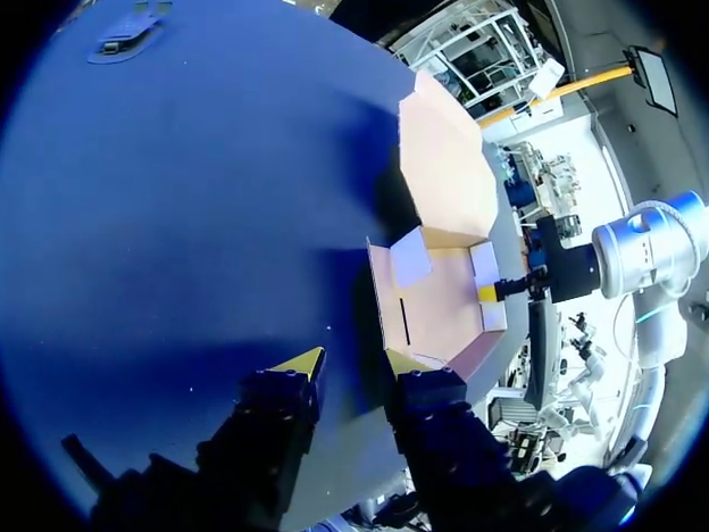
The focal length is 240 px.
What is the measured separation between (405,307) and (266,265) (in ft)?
0.415

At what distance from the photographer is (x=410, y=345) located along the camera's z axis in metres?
0.206

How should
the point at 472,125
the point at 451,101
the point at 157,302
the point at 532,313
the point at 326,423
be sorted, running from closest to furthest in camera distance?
the point at 157,302 → the point at 326,423 → the point at 451,101 → the point at 472,125 → the point at 532,313

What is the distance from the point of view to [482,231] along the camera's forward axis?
0.280m

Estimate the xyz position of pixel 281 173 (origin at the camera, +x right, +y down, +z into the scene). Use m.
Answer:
(-0.054, -0.068, 0.161)

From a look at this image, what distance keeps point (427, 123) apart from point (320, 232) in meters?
0.141

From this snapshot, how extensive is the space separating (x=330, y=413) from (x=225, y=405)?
74 millimetres

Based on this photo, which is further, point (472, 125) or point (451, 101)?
point (472, 125)

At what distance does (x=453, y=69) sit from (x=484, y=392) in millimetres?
3312

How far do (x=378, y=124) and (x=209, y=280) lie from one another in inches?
9.95

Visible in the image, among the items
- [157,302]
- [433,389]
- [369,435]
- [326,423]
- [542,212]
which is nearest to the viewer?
[433,389]

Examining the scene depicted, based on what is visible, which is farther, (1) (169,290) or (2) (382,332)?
(2) (382,332)

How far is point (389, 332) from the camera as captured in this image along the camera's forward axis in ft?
0.608

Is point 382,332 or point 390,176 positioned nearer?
point 382,332

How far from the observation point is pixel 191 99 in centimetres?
11.8

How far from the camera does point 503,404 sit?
143.5 cm

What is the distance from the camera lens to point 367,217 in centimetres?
20.8

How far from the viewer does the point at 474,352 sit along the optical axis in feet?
0.834

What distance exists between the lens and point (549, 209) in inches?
123.61

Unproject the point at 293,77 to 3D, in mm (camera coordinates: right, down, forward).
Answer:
(-63, -194, 186)

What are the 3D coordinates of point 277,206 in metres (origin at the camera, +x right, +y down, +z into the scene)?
(-0.053, -0.041, 0.156)

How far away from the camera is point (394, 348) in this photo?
0.186 metres

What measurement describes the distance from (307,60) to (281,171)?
0.586 feet
